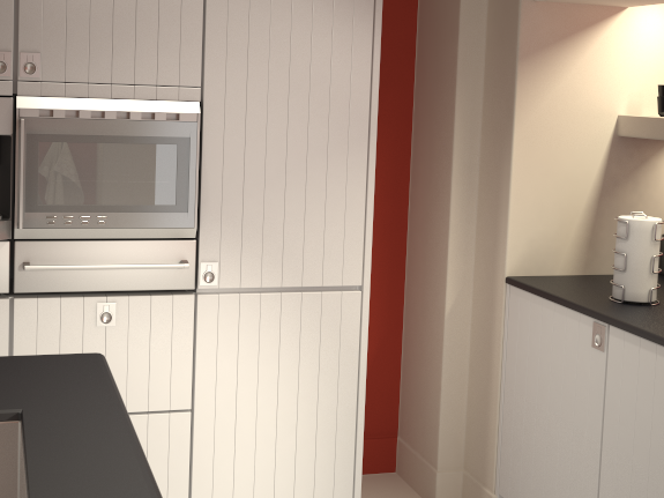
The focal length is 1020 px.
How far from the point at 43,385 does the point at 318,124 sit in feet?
5.47

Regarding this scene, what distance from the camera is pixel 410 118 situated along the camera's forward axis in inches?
179

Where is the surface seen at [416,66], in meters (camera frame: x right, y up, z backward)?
(0.37, 0.81, -4.50)

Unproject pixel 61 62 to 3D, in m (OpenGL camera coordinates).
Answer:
(-0.90, 0.61, -3.32)

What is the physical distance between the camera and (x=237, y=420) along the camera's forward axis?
12.2 feet

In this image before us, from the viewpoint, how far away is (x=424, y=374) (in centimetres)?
447

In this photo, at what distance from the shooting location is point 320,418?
382 centimetres

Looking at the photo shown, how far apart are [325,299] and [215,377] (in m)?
0.48

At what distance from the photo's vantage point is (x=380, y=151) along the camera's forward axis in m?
4.52

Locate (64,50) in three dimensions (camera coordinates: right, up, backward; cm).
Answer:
(-89, 66, -332)

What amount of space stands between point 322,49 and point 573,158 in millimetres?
1122

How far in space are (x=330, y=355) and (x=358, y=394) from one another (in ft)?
0.64

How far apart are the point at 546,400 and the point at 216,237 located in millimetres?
1319

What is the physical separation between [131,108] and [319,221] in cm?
79

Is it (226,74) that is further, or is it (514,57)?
(514,57)

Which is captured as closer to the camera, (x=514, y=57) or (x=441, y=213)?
(x=514, y=57)

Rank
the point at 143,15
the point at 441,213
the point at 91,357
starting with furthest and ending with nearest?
the point at 441,213
the point at 143,15
the point at 91,357

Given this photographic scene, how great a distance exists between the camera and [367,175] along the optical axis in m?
3.74

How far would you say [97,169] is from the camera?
134 inches

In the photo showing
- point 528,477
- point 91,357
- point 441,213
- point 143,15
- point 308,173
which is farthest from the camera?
point 441,213

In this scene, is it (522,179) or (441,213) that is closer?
(522,179)

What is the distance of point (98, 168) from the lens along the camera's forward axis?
3.40 m

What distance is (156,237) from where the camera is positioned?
3.51 metres
